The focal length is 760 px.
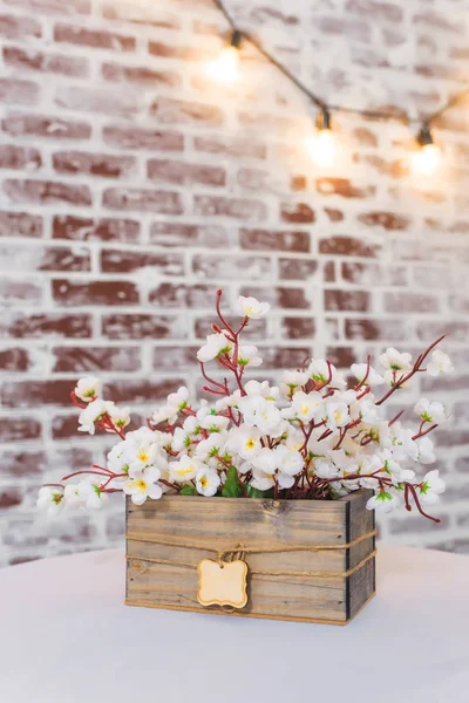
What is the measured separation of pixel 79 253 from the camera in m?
1.69

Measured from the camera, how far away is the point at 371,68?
202cm

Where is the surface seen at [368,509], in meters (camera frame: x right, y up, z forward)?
(0.16, -0.19, 0.93)

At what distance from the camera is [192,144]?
71.4 inches

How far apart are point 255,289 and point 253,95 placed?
485 millimetres

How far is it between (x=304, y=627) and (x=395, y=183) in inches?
58.1

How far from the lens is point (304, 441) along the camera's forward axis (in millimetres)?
896

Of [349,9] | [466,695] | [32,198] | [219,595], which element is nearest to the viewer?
[466,695]

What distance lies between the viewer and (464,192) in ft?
7.01

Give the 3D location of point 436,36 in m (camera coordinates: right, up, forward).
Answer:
(0.56, 0.87, 2.10)

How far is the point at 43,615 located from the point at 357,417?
431 mm

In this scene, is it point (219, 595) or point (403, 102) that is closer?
point (219, 595)

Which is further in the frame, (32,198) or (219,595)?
(32,198)

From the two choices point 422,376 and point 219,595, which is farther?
point 422,376

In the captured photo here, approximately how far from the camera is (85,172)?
5.62 ft

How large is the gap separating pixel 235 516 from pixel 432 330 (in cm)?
132

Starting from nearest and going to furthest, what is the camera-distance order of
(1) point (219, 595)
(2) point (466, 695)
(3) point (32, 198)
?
(2) point (466, 695), (1) point (219, 595), (3) point (32, 198)

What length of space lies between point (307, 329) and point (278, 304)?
102 mm

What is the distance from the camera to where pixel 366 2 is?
2020 millimetres

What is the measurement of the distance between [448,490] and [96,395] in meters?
1.34

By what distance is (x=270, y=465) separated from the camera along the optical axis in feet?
2.67

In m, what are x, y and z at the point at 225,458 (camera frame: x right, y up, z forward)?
(-0.01, -0.13, 0.90)

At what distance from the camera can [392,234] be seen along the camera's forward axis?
2.02 meters
